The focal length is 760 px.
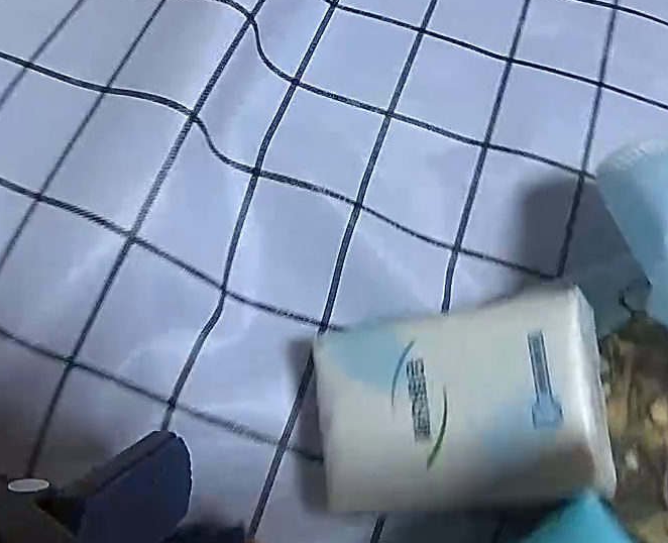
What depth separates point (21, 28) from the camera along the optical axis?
9.22 inches

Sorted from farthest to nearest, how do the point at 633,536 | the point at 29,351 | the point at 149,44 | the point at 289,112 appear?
the point at 289,112, the point at 149,44, the point at 29,351, the point at 633,536

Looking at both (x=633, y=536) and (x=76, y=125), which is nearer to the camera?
(x=633, y=536)

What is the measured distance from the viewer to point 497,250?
232 mm

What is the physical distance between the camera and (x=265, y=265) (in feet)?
0.75

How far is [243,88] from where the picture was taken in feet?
0.77

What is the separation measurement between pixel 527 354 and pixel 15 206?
0.486 ft

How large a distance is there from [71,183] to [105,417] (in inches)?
2.64

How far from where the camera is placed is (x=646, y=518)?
0.575 feet

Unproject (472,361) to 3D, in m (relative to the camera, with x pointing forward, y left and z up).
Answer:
(0.180, -0.033, -0.022)

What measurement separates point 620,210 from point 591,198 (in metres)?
0.05

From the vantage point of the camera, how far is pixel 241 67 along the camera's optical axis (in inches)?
9.05

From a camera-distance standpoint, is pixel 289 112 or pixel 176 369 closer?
pixel 176 369

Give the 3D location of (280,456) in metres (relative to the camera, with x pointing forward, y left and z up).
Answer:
(0.212, 0.016, -0.053)

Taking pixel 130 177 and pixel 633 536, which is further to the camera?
pixel 130 177

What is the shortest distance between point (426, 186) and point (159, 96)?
88 millimetres

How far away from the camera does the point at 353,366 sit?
0.641 ft

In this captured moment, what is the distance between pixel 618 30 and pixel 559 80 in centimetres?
3.8

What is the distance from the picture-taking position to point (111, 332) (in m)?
0.21

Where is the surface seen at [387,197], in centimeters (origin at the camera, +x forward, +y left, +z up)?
(23.7, -1.7, 2.3)

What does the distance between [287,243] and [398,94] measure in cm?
6.7

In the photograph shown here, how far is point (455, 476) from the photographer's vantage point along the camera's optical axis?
0.582 feet

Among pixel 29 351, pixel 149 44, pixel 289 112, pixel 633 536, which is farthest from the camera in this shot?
pixel 289 112
